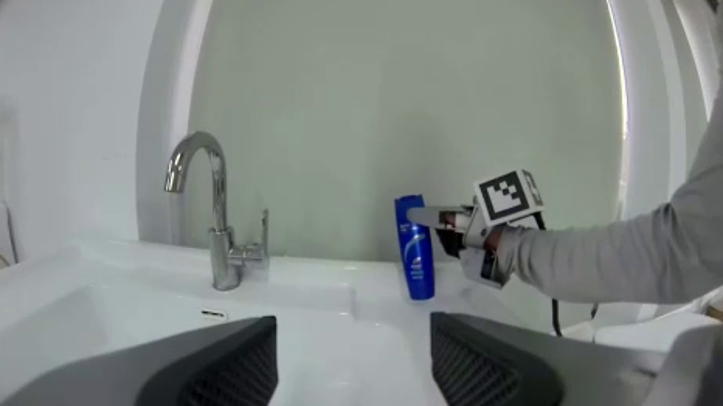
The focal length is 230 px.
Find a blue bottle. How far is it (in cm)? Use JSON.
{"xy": [415, 236], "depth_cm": 36.0}
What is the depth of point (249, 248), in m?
0.370
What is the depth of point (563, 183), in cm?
55.9
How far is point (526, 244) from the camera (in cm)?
26.8
